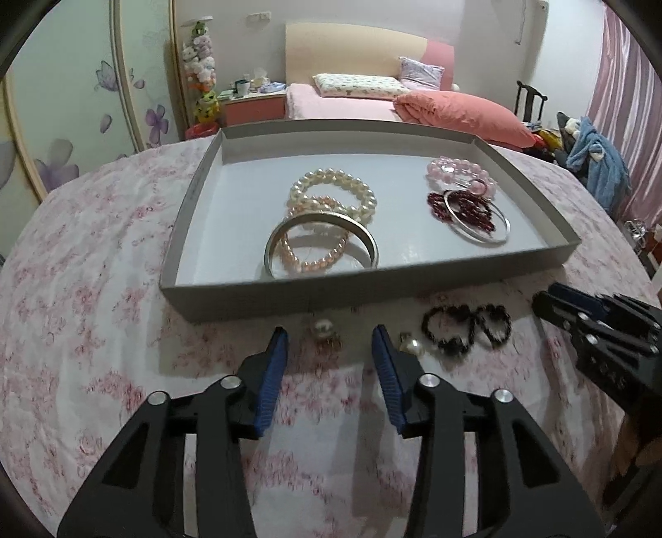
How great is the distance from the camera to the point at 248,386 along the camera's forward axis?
7.3cm

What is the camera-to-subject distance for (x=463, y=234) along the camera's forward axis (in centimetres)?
18.8

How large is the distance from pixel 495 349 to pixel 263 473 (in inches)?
5.66

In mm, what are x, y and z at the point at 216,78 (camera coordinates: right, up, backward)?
(-902, 1515, -1454)

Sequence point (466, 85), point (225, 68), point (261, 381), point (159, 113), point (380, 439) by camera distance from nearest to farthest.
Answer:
point (261, 381) → point (380, 439) → point (159, 113) → point (225, 68) → point (466, 85)

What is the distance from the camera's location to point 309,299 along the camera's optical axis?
127mm

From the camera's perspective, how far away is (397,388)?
0.240 ft

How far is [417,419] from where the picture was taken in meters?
0.06

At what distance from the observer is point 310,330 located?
0.13 metres

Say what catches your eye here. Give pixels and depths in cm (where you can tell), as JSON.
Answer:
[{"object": "bed", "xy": [352, 104], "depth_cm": 132.5}, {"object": "grey tray", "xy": [331, 300], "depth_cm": 13.2}, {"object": "thin silver bangle", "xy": [477, 236]}, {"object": "pearl earring", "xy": [324, 329], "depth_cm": 13.1}, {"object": "black bead bracelet", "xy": [466, 327]}, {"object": "wide silver bangle", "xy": [364, 236]}]

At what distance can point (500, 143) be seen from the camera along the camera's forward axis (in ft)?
3.25

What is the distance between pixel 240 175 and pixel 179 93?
208.4cm

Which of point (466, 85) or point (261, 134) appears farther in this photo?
point (466, 85)

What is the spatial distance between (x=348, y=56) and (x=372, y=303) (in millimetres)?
2168

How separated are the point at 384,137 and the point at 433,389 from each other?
275 millimetres

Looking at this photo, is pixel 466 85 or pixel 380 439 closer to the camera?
pixel 380 439

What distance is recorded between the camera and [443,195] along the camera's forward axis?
0.698 feet

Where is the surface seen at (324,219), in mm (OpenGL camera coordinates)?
(-4, 34, -171)
